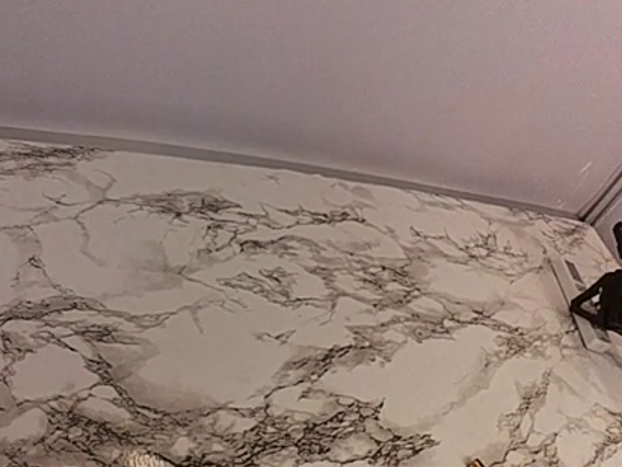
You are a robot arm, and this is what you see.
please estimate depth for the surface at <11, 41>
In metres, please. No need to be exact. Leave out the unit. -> 0.40
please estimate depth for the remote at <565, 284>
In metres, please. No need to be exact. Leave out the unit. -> 0.63
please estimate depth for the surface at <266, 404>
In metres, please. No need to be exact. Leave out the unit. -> 0.35
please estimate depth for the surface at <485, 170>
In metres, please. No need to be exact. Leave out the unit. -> 0.71
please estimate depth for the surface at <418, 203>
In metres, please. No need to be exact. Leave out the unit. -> 0.62
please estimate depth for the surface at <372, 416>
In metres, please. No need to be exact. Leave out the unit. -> 0.37
